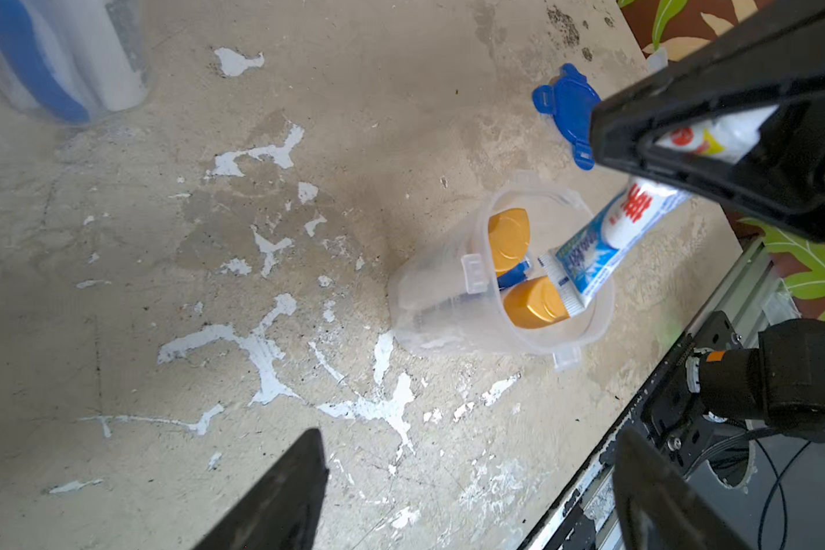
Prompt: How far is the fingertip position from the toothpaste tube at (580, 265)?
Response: Close to 0.083 m.

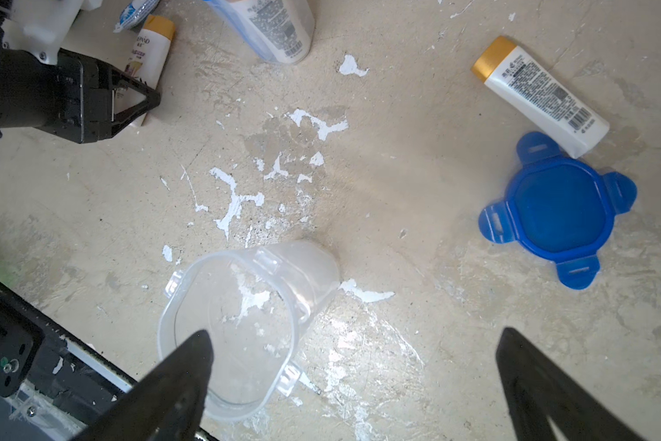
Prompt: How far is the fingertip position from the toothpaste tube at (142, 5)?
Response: Close to 0.422 m.

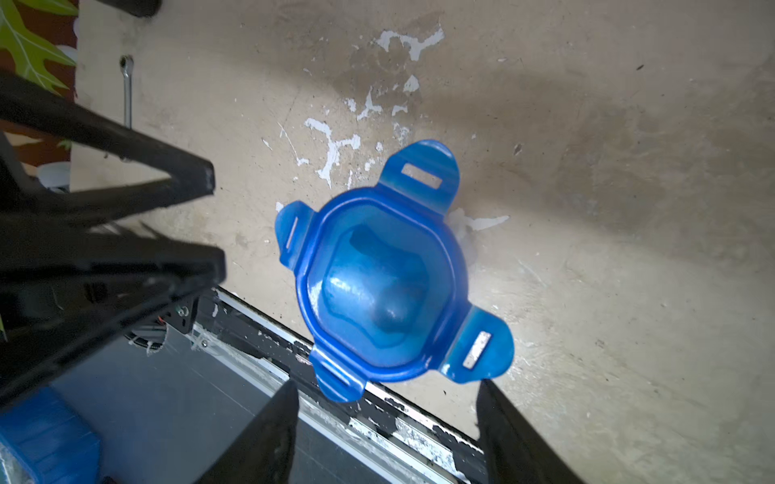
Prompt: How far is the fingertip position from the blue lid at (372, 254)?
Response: Close to 0.053 m.

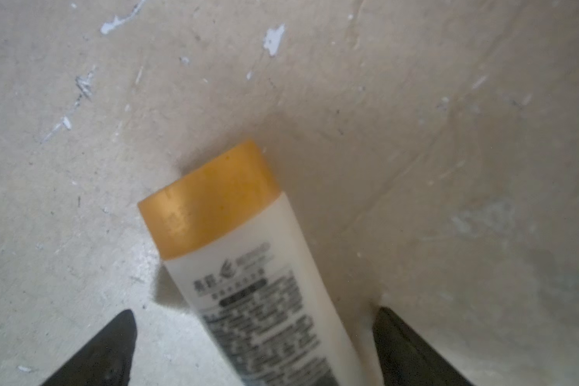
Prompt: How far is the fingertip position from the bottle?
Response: Close to 0.046 m.

